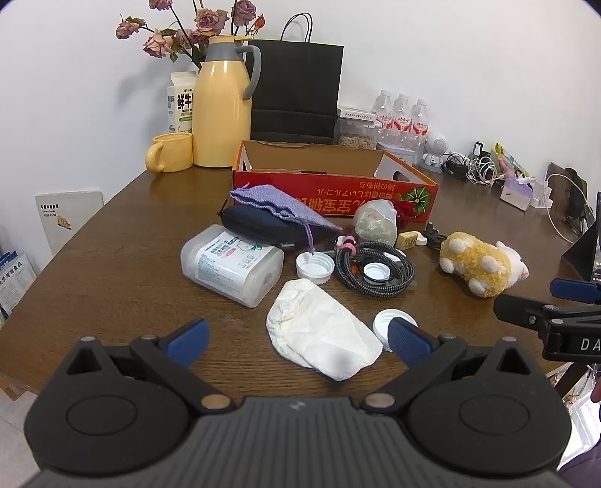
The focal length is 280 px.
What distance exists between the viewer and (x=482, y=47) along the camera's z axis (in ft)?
2.054

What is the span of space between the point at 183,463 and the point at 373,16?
3.197ft

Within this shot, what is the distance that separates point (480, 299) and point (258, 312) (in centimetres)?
26.2

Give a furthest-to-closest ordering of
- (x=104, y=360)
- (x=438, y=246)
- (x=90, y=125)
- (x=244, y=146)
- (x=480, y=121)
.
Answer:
(x=480, y=121) > (x=90, y=125) > (x=244, y=146) > (x=438, y=246) > (x=104, y=360)

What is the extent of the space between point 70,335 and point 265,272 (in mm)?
204

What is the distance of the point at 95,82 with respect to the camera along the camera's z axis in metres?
0.632

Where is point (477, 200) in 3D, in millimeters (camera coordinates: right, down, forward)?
(475, -135, 630)

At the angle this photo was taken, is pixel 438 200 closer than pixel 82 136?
Yes

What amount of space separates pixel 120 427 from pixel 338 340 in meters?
0.195

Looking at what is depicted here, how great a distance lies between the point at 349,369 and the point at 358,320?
0.167ft

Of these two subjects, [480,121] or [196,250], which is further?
[480,121]

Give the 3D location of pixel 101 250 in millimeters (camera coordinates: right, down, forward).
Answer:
(-260, 0, 304)

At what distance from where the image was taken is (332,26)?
0.630 m

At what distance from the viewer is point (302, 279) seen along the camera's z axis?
280 millimetres

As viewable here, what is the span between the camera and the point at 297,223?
282mm

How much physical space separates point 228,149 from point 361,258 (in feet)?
1.386

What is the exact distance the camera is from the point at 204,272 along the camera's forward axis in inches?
9.69

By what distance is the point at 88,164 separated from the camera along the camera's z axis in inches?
30.99

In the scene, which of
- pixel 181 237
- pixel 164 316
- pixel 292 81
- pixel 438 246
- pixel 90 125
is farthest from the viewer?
pixel 90 125

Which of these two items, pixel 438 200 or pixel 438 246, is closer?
pixel 438 246

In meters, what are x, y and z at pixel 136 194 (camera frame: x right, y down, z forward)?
(-0.304, -0.107, 0.458)

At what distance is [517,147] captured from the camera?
821 millimetres

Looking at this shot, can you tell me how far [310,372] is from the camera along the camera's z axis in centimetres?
20.3
